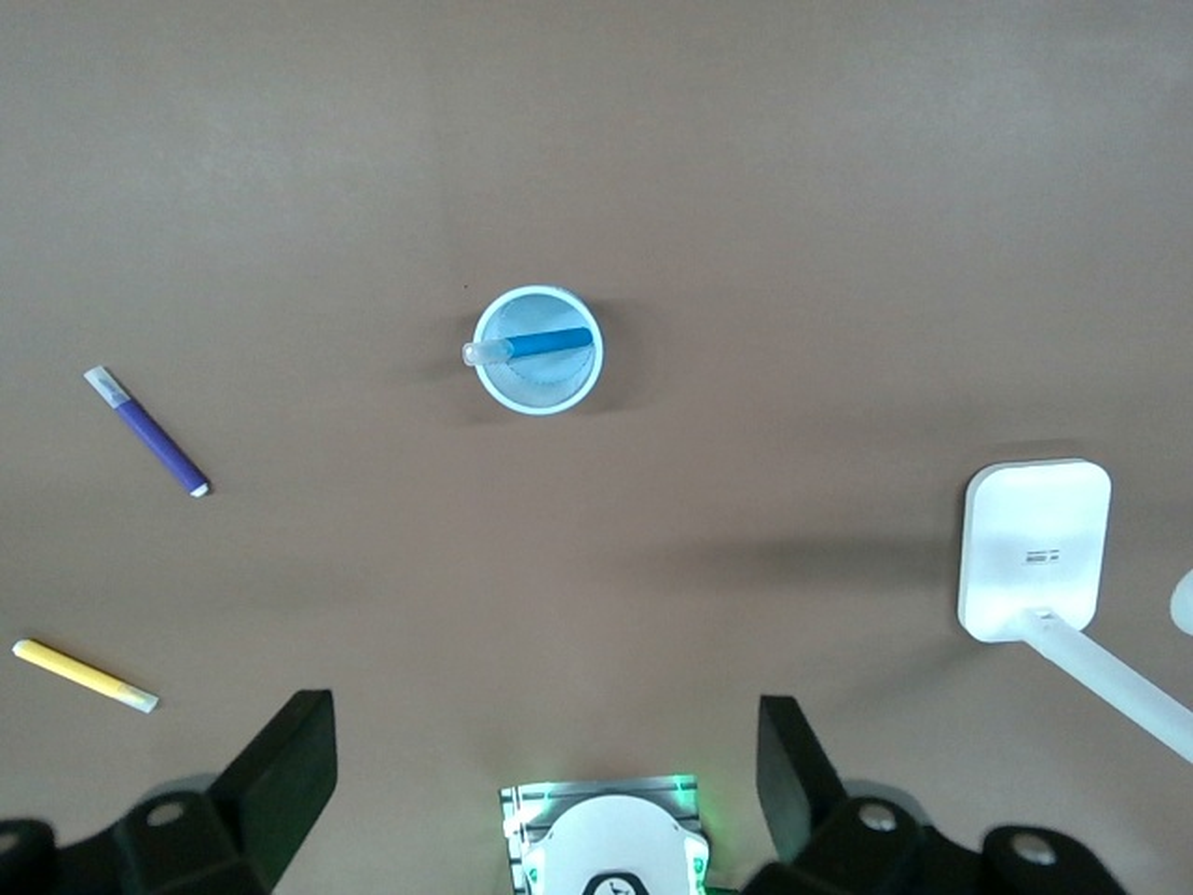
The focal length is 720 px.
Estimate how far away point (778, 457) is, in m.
0.625
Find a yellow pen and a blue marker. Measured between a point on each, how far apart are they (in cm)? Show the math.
Yellow pen: pixel (30, 651), depth ≈ 66.3 cm
Blue marker: pixel (122, 401), depth ≈ 59.7 cm
Gap across the image ≈ 26.2 cm
Depth gap = 66.3 - 59.7 = 6.6 cm
Total distance = sqrt(gap across the image^2 + depth gap^2) = sqrt(26.2^2 + 6.6^2) = 27.0 cm
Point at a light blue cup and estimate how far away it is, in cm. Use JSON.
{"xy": [541, 383], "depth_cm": 58.7}
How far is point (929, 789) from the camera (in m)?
0.722
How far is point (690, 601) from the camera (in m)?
0.662
